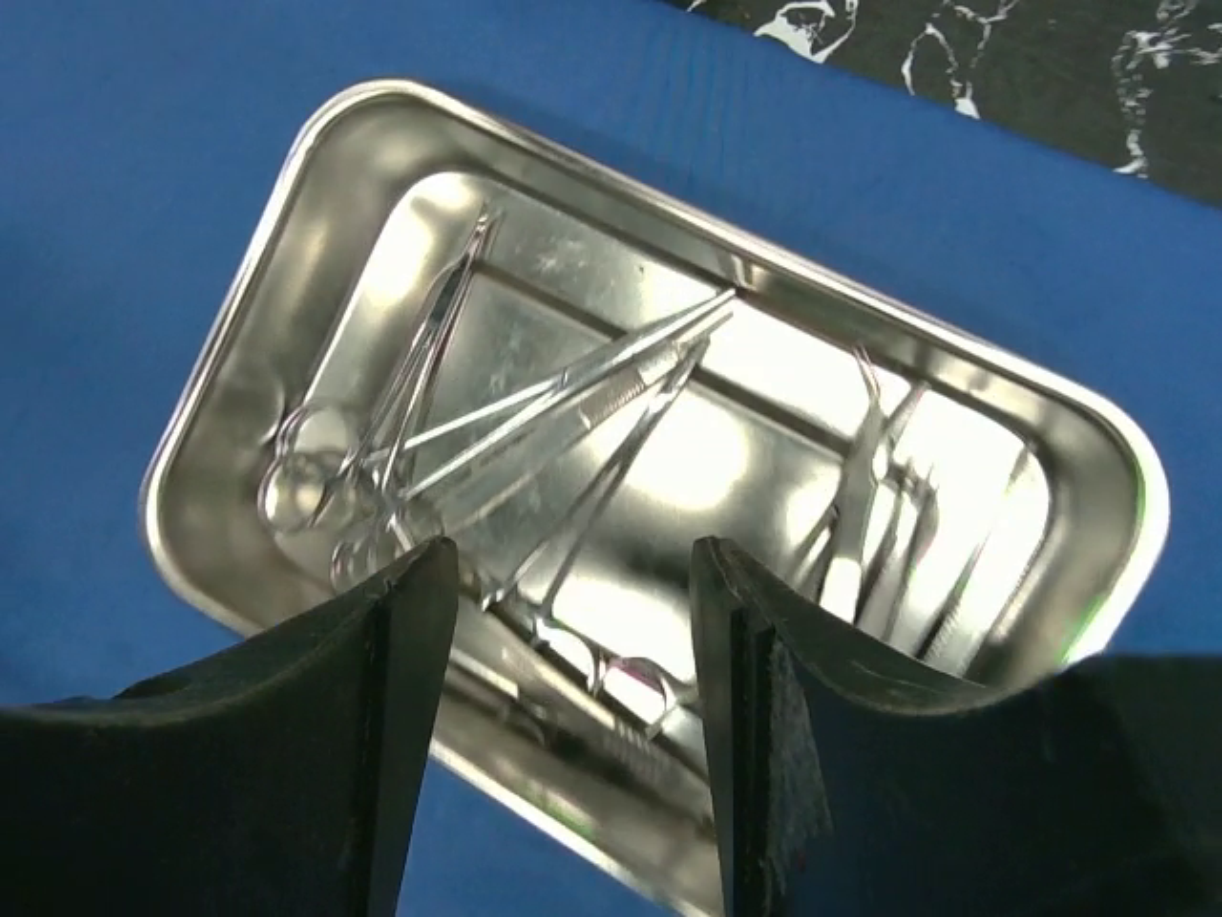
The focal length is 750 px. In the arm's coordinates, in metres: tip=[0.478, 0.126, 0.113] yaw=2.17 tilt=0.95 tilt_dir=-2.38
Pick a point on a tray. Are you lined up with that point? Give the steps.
Tray: pixel (388, 176)
Spot straight below the gripper: (638, 534)
Offset right in the image ≈ -0.078 m
Offset up in the image ≈ 0.114 m
Image right, in the arm's axes = (cos(yaw), sin(yaw)) = (cos(2.17), sin(2.17)) = (-0.564, 0.826)
Image up, in the arm's axes = (-sin(yaw), cos(yaw)) = (-0.826, -0.564)
Move = offset right × image right + offset up × image up = -0.078 × (-0.564, 0.826) + 0.114 × (-0.826, -0.564) = (-0.050, -0.129) m
New position = tip + move = (0.478, 0.126) + (-0.050, -0.129) = (0.428, -0.003) m
Distance to move = √((-0.050)² + (-0.129)²) = 0.138 m
Lined up (within 0.02 m)? 0.138 ≥ 0.02, so no
